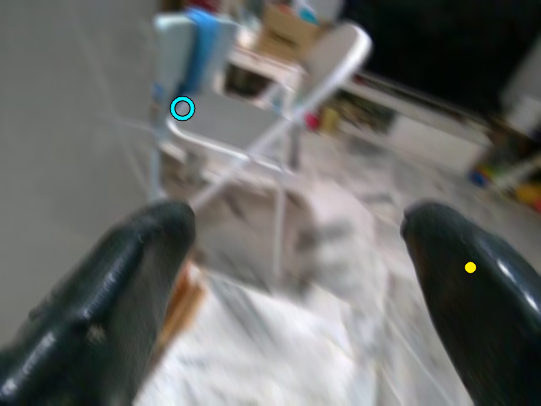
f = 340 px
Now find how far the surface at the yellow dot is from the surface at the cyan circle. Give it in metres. about 1.049 metres
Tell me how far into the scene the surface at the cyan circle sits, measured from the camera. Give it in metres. about 1.036 metres
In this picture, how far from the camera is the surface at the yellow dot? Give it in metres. about 0.073 metres
